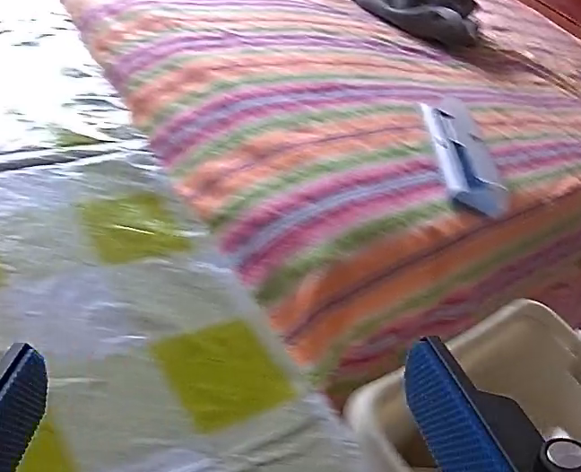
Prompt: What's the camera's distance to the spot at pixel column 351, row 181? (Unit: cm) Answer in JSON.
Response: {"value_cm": 43.0}

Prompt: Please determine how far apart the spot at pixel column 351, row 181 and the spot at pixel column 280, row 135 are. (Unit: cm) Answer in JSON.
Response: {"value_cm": 7.4}

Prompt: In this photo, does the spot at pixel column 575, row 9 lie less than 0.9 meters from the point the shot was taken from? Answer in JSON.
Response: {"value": false}

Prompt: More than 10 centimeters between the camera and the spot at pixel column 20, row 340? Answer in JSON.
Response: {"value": true}

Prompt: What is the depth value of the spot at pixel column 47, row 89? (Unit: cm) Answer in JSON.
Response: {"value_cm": 41.4}

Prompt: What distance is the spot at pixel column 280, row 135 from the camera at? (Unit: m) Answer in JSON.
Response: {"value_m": 0.456}

